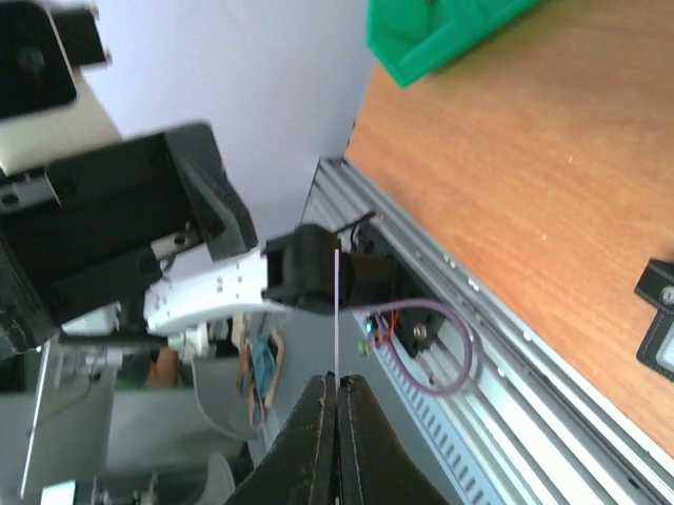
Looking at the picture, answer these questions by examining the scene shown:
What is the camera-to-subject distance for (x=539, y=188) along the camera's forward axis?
328mm

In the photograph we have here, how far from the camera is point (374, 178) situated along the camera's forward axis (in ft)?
1.852

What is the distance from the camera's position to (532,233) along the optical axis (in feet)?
1.084

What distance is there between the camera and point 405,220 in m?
0.490

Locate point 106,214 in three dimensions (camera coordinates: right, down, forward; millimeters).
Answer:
(-106, -16, 191)

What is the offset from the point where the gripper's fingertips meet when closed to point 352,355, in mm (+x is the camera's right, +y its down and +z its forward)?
(24, 109, 466)

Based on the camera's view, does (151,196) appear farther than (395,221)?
No

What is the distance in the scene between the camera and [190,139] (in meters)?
0.182

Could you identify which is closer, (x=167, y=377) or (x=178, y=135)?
(x=178, y=135)

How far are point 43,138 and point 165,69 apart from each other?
0.462 meters

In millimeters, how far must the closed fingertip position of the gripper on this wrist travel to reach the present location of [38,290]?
151

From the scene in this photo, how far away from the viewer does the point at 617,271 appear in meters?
0.269

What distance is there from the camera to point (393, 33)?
44.8 cm

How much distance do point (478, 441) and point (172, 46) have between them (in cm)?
60.0

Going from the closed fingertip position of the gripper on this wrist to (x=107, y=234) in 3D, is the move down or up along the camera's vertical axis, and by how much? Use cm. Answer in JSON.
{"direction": "up", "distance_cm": 4.1}

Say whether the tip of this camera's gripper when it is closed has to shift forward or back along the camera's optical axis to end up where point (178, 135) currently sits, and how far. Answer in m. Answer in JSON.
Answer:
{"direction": "forward", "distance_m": 0.088}

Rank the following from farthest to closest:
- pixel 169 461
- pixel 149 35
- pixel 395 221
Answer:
pixel 169 461, pixel 149 35, pixel 395 221

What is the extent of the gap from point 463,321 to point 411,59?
27.3 cm

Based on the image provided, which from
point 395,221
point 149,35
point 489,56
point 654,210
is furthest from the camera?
point 149,35

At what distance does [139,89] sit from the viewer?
1.894ft

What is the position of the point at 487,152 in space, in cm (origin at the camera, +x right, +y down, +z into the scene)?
(14.2, -9.0, 38.2)

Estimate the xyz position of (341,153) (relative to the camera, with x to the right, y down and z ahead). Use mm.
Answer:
(14, -171, 733)

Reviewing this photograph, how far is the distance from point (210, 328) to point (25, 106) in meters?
1.288

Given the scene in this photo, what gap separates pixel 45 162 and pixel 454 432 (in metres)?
0.374

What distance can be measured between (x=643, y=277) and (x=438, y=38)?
0.277m

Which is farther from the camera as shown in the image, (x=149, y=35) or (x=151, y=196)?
(x=149, y=35)

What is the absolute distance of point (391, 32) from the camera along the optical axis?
448 millimetres
